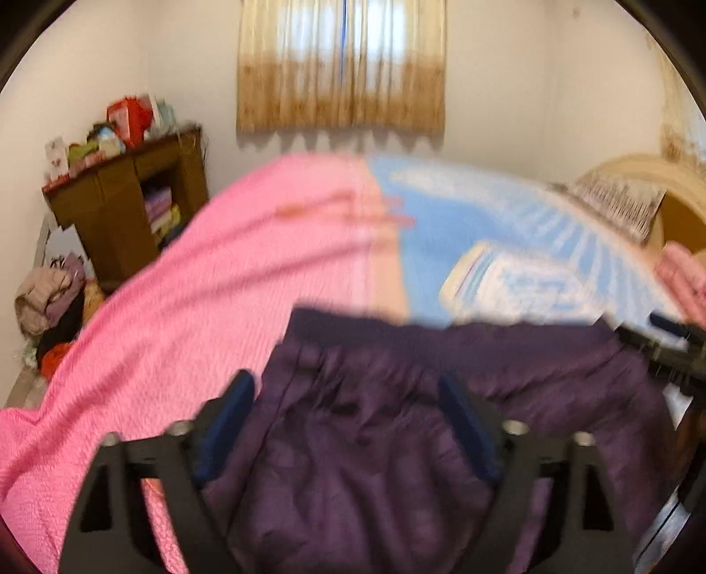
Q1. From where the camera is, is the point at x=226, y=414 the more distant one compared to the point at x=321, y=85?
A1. No.

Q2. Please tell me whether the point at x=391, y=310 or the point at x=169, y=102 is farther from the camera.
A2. The point at x=169, y=102.

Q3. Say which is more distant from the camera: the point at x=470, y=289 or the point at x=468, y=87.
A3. The point at x=468, y=87.

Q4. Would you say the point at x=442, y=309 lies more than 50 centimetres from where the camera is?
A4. No.

